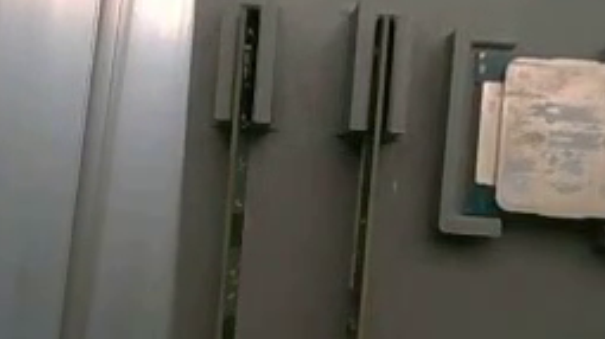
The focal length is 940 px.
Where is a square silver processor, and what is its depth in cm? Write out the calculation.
Pixel: (577, 122)
Edge pixels: (561, 216), (574, 60)
Span in the image = √((574 - 561)² + (216 - 60)²) = 157 px
Physical span ≈ 4.3 cm
Depth = focal length · physical span / span in the image = 940 · 4.3 / 157 = 25.7 cm
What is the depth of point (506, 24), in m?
0.27
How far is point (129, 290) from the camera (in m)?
0.28
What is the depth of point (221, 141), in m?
0.27
